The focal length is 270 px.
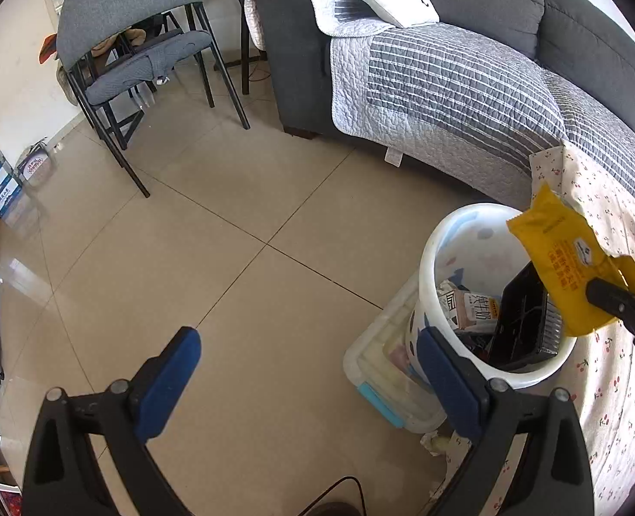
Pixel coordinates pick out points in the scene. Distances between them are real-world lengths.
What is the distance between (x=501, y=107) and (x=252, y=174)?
0.67 meters

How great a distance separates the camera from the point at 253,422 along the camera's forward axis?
1.343ft

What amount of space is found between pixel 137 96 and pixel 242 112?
1.50m

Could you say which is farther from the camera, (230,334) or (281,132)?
(281,132)

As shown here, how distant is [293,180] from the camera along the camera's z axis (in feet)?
2.31

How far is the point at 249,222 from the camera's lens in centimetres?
64.1

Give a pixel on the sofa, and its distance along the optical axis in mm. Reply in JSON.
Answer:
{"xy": [470, 92], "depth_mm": 377}

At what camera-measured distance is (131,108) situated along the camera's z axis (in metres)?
1.31

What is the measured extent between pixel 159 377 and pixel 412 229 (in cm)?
60.2

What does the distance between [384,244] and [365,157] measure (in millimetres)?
310

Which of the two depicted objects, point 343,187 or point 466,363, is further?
point 343,187

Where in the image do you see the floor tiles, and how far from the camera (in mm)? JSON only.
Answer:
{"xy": [117, 260], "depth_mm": 614}

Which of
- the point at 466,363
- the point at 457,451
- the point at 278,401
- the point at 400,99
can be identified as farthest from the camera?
the point at 400,99

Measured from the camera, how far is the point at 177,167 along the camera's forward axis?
0.81 metres

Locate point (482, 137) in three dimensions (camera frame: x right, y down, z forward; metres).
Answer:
(0.340, -0.245, 0.427)

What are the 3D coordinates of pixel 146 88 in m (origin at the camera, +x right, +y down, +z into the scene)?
(-1.349, -1.357, 1.468)

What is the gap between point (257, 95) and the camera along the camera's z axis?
1044mm

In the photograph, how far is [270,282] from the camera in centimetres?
55.1

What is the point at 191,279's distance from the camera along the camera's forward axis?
0.57m
